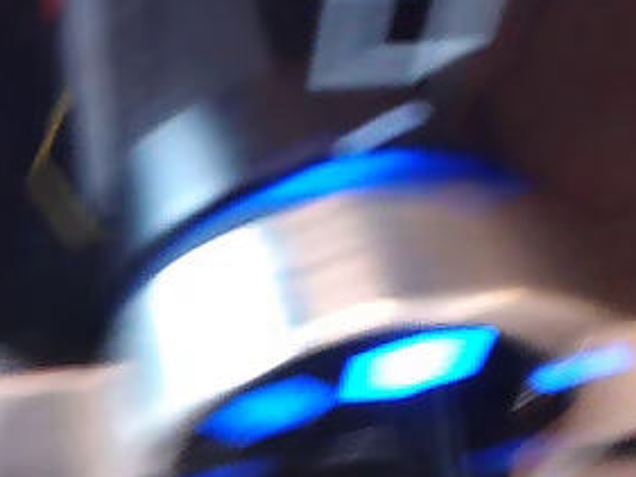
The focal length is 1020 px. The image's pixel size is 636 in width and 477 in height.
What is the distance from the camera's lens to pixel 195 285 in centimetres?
9.6

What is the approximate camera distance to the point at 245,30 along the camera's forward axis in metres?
0.086

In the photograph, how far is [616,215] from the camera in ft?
0.382

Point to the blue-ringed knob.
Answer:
[354, 358]

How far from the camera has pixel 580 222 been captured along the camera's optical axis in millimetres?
115

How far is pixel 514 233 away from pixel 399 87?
0.062 ft

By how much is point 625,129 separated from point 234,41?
0.043 meters

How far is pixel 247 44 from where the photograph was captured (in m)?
0.087

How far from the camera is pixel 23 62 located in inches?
3.25

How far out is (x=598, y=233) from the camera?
118 millimetres

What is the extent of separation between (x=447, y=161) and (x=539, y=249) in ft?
0.041

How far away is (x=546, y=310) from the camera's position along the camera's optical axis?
0.099 meters

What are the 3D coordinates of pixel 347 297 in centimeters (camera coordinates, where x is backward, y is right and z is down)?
(-9.1, 0.3, 0.5)

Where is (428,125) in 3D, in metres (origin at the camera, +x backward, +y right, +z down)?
(-0.100, 0.010, -0.011)

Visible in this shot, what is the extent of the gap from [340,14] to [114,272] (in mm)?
35
